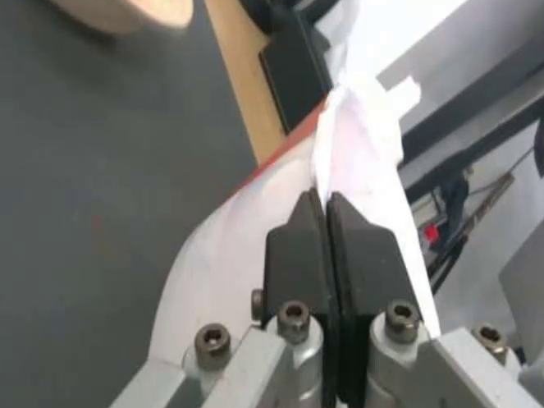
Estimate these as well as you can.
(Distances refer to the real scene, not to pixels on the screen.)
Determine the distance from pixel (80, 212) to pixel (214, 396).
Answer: approximately 27 cm
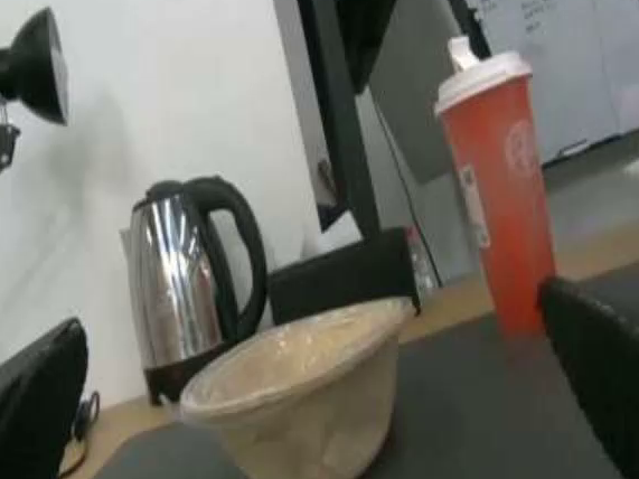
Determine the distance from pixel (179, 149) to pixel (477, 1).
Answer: approximately 213 cm
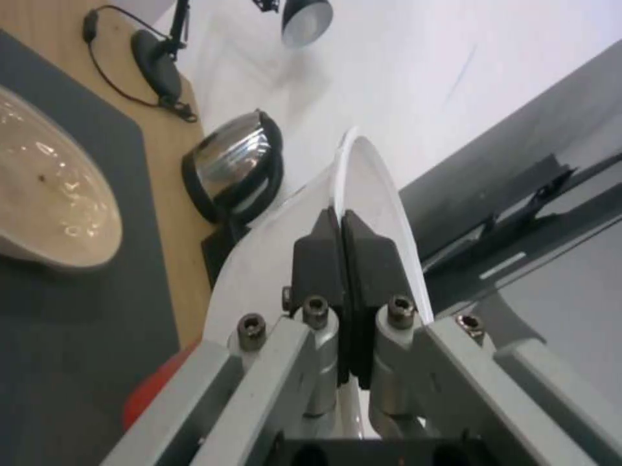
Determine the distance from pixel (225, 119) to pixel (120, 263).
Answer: approximately 54 cm
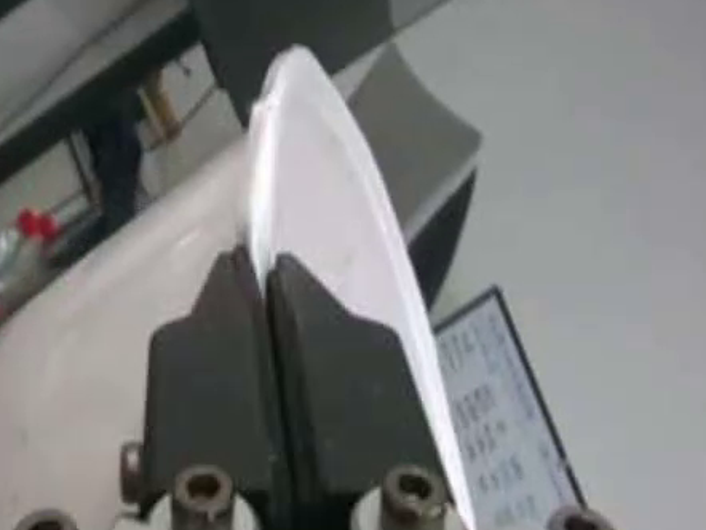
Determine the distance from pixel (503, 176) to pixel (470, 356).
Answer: approximately 44 cm
